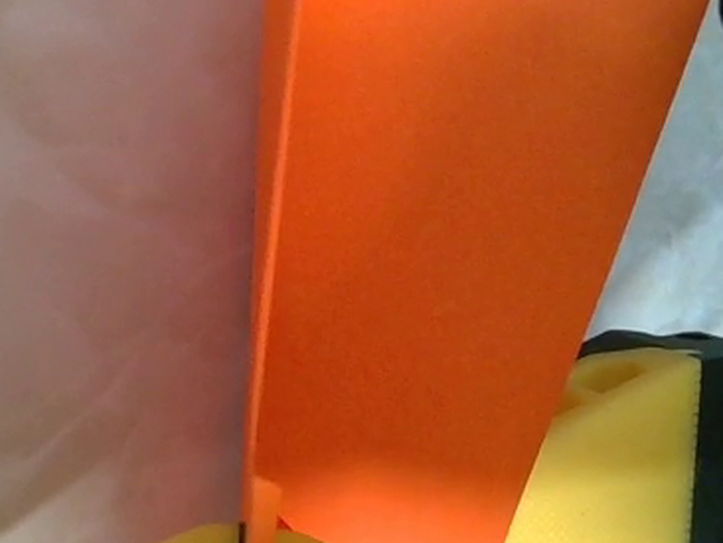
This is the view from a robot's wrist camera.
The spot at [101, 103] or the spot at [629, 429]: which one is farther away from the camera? the spot at [629, 429]
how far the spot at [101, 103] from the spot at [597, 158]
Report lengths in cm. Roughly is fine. ~7 cm
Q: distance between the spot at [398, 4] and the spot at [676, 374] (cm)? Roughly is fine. ~7 cm
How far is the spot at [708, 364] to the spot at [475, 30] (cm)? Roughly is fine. ~7 cm
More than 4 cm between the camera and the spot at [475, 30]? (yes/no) yes
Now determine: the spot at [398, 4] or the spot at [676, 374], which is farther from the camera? the spot at [676, 374]
